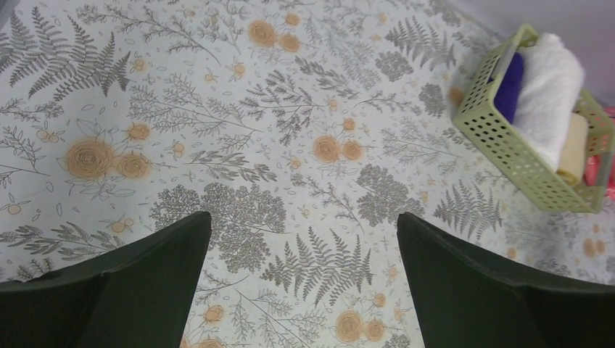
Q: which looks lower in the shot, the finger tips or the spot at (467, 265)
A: the spot at (467, 265)
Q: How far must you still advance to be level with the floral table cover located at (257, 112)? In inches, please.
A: about 10 inches
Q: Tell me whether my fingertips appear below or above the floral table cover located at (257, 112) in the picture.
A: below
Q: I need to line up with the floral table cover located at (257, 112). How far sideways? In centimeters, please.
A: left: 7 centimeters
